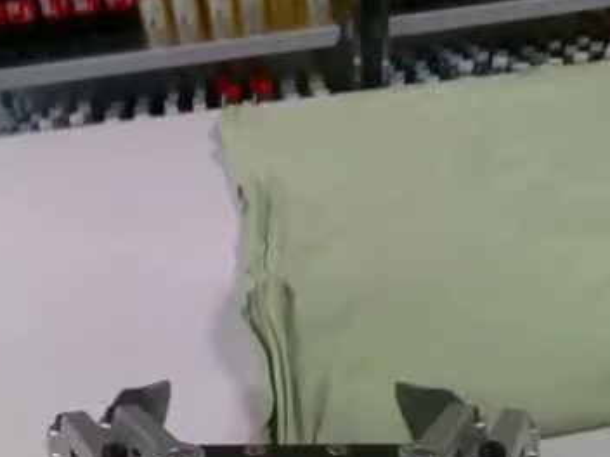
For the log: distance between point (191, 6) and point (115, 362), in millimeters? 1097 millimeters
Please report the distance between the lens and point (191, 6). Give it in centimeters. 124.6 centimeters
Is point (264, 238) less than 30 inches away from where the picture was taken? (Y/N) Y
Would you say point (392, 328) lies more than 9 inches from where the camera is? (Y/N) Y
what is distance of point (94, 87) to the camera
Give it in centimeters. 148.6 centimeters
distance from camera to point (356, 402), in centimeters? 28.5 centimeters
